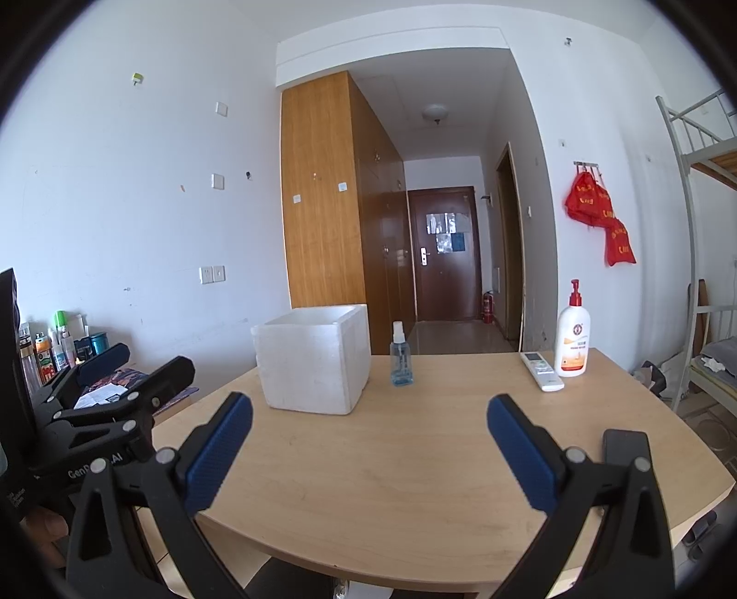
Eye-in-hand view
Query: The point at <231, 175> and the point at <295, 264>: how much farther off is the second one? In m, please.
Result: The gap is 0.62m.
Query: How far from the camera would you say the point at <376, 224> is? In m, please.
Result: The depth is 2.22m.
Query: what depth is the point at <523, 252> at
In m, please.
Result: The camera is 2.13m from the point at <523, 252>.
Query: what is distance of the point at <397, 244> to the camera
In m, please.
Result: Depth: 3.07m.
